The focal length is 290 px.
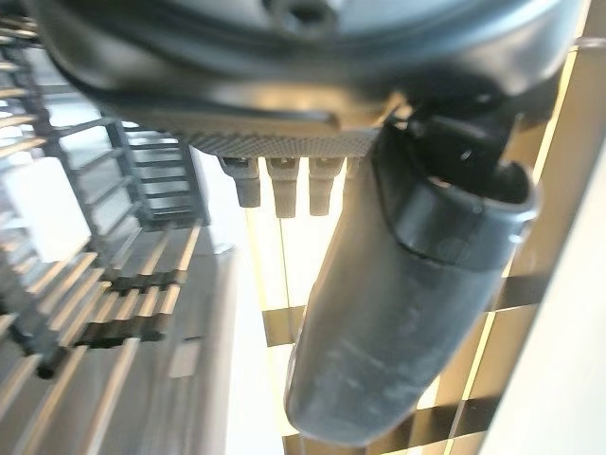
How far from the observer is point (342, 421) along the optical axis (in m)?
0.080

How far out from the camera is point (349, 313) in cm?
6.4

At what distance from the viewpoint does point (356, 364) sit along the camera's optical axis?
69mm

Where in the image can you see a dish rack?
(104, 200)

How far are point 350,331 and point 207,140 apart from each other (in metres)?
0.057

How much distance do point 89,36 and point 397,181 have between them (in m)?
0.054

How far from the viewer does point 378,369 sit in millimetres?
67

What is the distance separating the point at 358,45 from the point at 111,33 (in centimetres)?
3.7

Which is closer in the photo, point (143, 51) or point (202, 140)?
point (143, 51)

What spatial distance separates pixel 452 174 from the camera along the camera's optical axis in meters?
0.053

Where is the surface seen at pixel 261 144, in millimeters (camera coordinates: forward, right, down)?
(77, -15, -26)

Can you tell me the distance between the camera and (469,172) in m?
0.054

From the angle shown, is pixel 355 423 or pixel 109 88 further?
pixel 355 423

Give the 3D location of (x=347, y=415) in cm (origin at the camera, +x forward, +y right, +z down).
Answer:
(7.9, 0.9, 4.8)

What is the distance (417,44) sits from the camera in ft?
0.140

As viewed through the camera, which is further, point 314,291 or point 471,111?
point 314,291

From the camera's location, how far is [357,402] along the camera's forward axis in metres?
0.075
